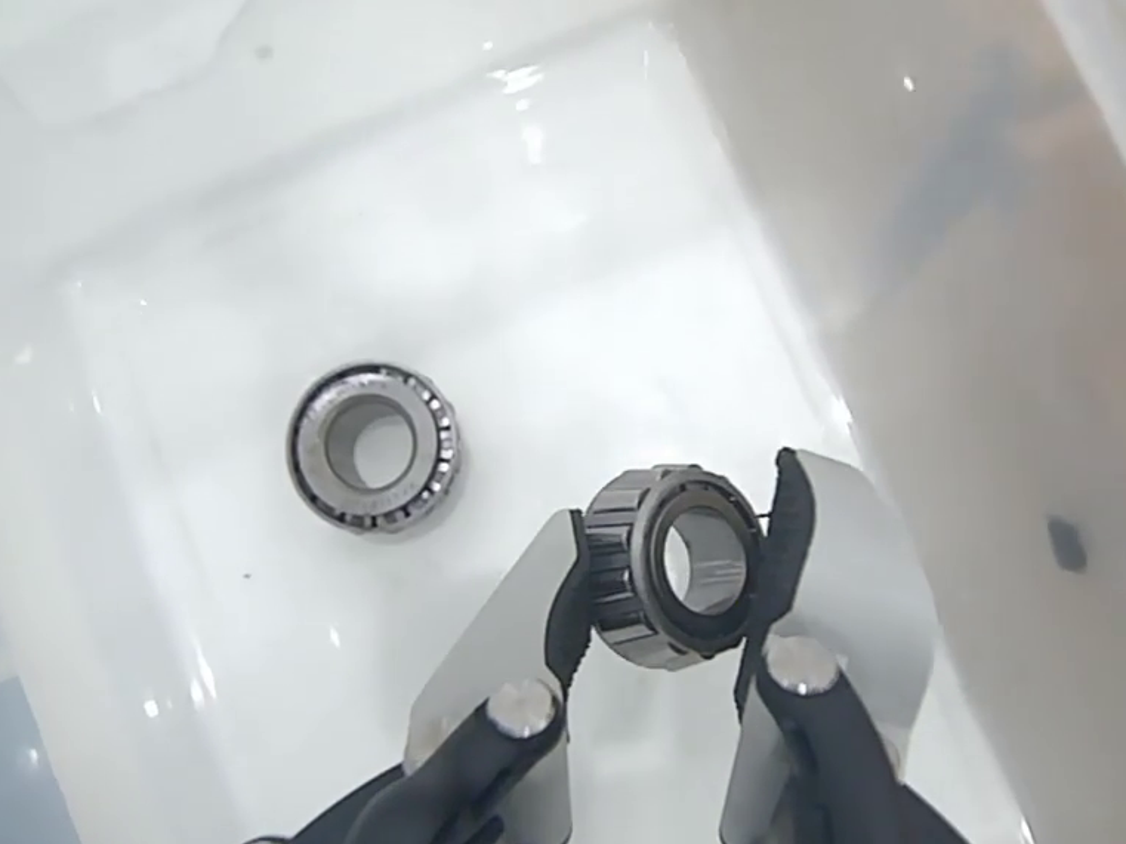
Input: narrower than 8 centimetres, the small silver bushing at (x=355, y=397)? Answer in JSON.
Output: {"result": true}
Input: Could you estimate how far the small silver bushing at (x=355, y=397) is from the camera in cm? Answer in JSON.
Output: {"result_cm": 15.6}
